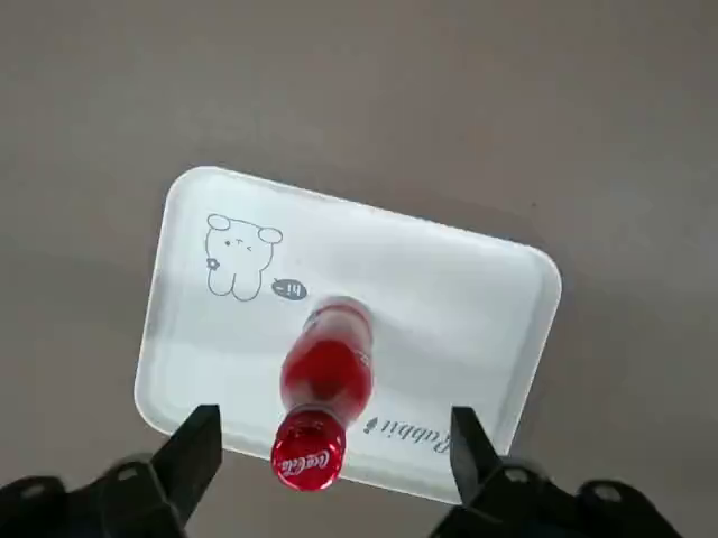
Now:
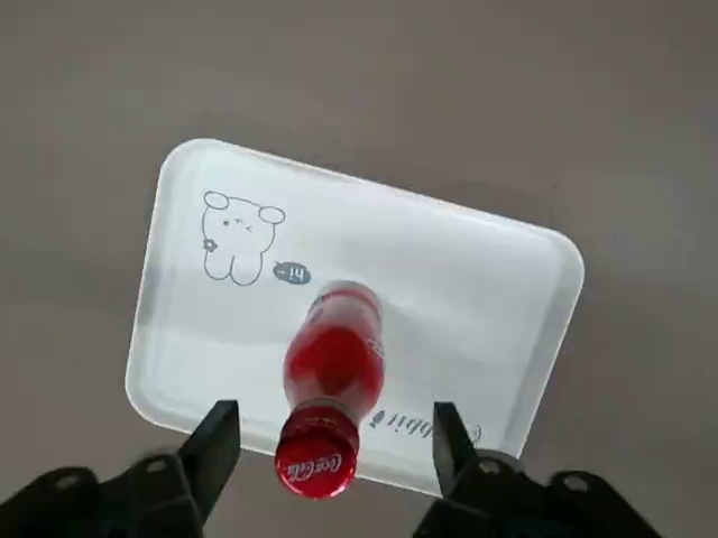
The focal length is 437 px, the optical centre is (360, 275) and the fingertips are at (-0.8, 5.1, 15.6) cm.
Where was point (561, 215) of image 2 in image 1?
[540, 233]
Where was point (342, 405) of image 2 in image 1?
[331, 410]
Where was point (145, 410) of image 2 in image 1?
[152, 419]
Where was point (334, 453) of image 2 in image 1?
[323, 451]
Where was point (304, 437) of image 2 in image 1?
[296, 437]
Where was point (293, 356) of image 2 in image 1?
[289, 366]
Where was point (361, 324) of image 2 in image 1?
[352, 337]
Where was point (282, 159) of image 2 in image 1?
[279, 184]
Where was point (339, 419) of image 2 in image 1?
[328, 422]
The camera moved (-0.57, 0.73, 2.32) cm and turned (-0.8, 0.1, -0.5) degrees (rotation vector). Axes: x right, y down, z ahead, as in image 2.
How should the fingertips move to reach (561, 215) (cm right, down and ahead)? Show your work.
In image 1: (540, 233)
Lens distortion: small
With the camera's turn undone = (540, 233) rotated by (0.8, -0.1, 0.5) degrees = (540, 228)
Shift in x = 540 − 561 = -21 px
Pixels from centre = 540 − 360 = 180 px
Depth = (focal length × move right − pixels from centre × move ahead) ÷ shift = (437 × (-0.57) − 180 × 2.32) ÷ (-21) = (-249.09 − 417.6) ÷ (-21) = -666.69 ÷ (-21) = 31.7 cm
Right of the camera = (x − centre x) × depth ÷ focal length = (561 − 360) × 31.7 ÷ 437 = 14.6 cm
Down from the camera = (y − centre y) × depth ÷ focal length = (215 − 275) × 31.7 ÷ 437 = -4.4 cm
Offset = (right, down, depth) − fingertips = (14.6, -4.4, 31.7) − (-0.8, 5.1, 15.6) = (15.4, -9.5, 16.1) cm
Is that point where the fingertips would close? no
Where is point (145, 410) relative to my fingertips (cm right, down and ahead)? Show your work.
In image 1: (152, 419)
Lens distortion: small
With the camera's turn undone = (152, 419) rotated by (0.8, -0.1, 0.5) degrees = (151, 411)
Shift in x = 151 − 145 = 6 px, too small to triangulate
Estimated depth ≈ 34.3 cm
Right of the camera ≈ -17.1 cm
Down from the camera ≈ 10.8 cm
Offset = (right, down, depth) − fingertips = (-17.1, 10.8, 34.3) − (-0.8, 5.1, 15.6) = (-16.3, 5.7, 18.7) cm
Is that point where the fingertips would close? no
